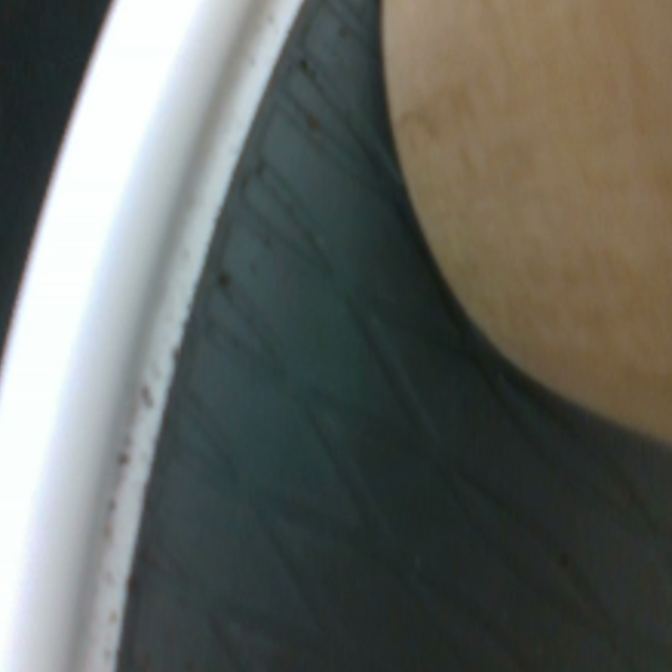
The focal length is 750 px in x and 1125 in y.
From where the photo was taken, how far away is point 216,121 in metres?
0.086

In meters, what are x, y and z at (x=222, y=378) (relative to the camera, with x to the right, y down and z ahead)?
(-0.014, 0.003, 0.091)

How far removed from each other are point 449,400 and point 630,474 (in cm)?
2.5

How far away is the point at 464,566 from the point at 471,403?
0.014m

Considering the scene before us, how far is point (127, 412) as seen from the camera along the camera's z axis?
0.086m

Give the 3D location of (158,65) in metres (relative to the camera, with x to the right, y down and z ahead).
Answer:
(-0.019, -0.019, 0.081)

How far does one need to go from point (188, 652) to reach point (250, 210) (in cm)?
3.6

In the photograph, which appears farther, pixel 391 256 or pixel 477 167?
pixel 391 256

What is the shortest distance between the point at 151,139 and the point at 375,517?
0.131ft

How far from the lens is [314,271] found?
0.092m

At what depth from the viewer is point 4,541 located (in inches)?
3.17

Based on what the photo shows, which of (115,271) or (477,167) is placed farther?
(115,271)

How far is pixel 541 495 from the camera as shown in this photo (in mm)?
96

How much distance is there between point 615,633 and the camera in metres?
0.097

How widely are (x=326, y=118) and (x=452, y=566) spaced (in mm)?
40

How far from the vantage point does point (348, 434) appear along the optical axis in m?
0.093

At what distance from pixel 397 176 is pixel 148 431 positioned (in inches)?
1.42

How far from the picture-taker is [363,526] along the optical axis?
93mm

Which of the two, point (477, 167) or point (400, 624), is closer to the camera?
point (477, 167)

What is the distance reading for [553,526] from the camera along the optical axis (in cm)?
9.6

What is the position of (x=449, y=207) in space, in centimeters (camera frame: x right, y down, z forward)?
(1.1, -0.8, 7.1)
